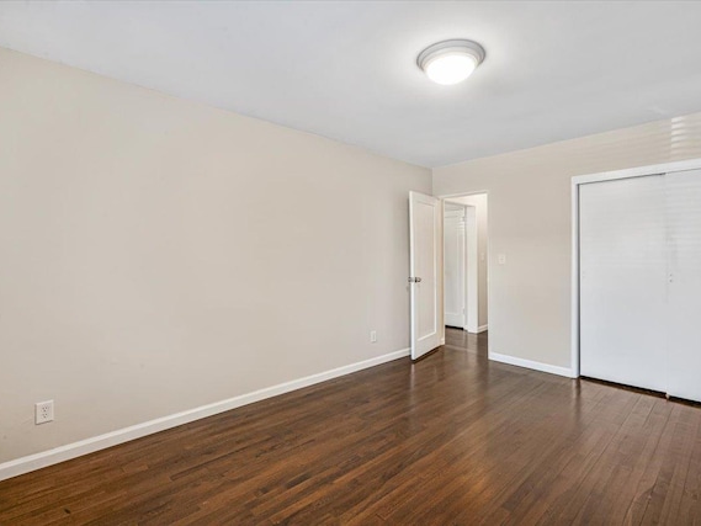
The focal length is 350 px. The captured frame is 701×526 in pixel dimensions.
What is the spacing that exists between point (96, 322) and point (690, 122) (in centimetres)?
496

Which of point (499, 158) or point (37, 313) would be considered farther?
point (499, 158)

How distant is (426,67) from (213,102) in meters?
1.69

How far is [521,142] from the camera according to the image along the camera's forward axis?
3.74 metres

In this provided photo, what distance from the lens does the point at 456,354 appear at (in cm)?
463

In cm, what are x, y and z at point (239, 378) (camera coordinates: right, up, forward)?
(-95, -100, 310)

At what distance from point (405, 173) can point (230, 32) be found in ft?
9.76

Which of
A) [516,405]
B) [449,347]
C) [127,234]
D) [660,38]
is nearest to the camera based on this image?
[660,38]

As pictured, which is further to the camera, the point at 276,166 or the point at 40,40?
the point at 276,166

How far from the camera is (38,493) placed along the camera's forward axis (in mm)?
2043

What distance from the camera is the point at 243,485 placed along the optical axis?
205 centimetres

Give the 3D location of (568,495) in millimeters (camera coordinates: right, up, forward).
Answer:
(1179, -1257, 1856)

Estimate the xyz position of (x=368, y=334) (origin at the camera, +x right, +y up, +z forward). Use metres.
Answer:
(0.22, -0.84, 4.15)

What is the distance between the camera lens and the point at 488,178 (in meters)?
4.32

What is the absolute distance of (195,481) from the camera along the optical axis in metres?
2.11

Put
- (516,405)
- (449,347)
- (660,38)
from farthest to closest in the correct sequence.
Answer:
(449,347) > (516,405) > (660,38)

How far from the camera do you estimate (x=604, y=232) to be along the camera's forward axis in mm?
3478

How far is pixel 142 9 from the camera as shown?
70.9 inches

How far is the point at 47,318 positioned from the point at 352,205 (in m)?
2.73

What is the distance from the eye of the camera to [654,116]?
2.99m

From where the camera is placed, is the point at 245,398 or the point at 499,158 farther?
the point at 499,158

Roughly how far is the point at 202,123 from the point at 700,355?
4.64 meters

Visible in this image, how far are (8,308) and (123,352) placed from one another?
674 millimetres
